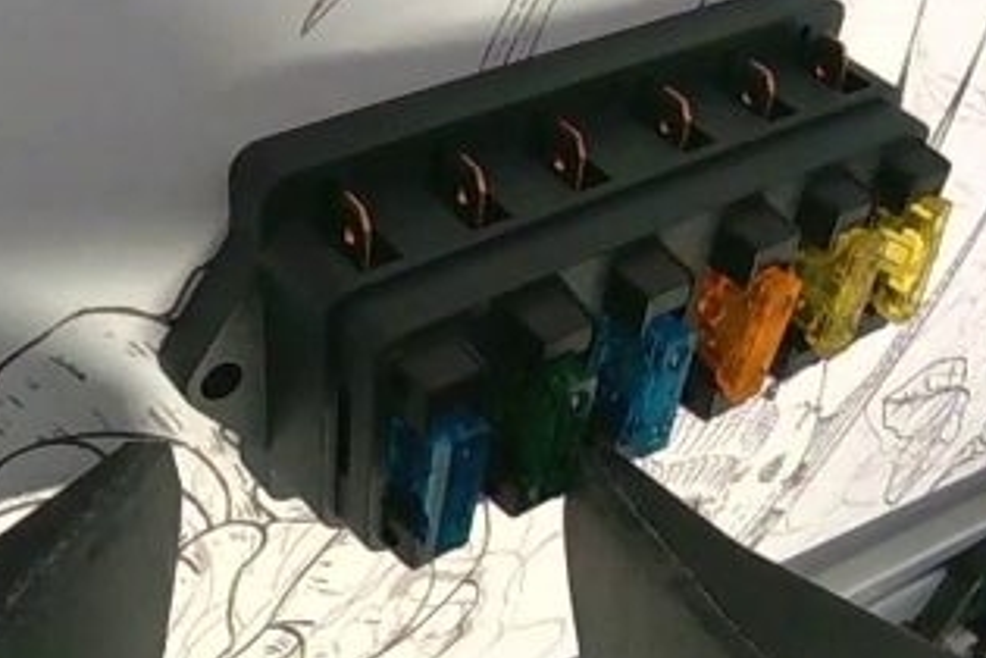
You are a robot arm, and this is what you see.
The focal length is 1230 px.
> How far is the fuse box at (486, 277) to the small yellow fuse at (840, 271)? (in inches) Answer in a sentence.
The small yellow fuse at (840, 271) lies at a distance from the fuse box at (486, 277) of about 2.1 in.
> Planning a pinch grasp on the fuse box: how wide is it? (in inches) Answer in a sentence.
Side to side, the width of the fuse box is about 2.0 in.
> Sanity check: how long is the fuse box really? (in inches) Answer in a sentence.
Tip to tip, the fuse box measures about 3.9 in.
